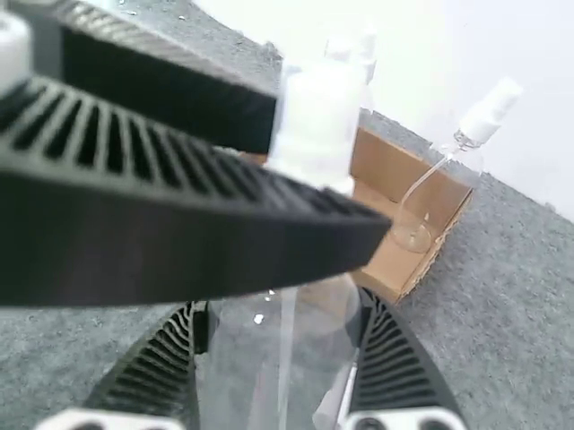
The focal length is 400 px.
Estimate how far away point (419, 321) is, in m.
0.302
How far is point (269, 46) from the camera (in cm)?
59.2
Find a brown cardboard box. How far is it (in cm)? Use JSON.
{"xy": [383, 169], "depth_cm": 38.5}
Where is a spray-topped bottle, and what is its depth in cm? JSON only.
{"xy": [421, 219], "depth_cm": 36.4}
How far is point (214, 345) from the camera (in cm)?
10.6
